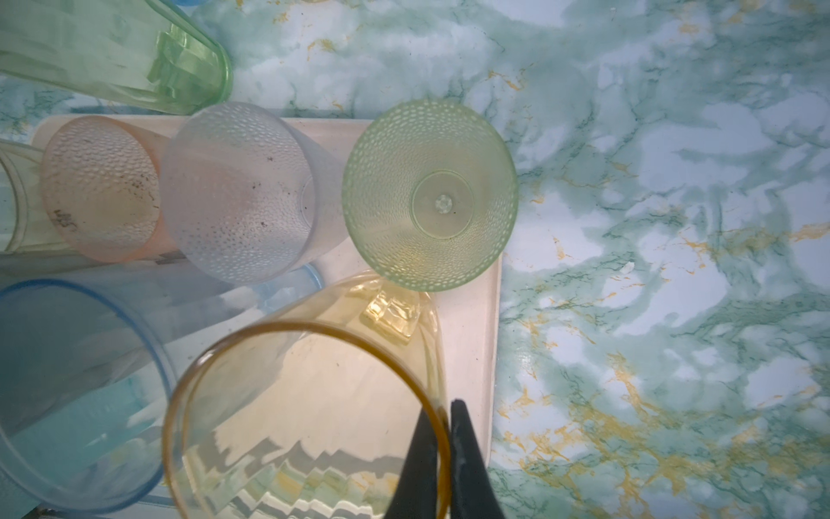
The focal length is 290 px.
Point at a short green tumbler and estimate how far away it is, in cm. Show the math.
Pixel: (430, 184)
Edge pixels: (343, 195), (517, 195)
Apparent size = 517 − 343 = 174 px
True size ≈ 7.5 cm
Depth = focal length × true size ÷ apparent size = 290 × 7.5 ÷ 174 = 12.5 cm
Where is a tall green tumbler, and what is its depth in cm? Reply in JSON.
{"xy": [125, 51], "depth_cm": 15.6}
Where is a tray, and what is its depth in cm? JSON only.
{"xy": [468, 305], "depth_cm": 22.8}
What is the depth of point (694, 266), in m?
0.216
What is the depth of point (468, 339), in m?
0.231
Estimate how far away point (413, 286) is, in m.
0.130
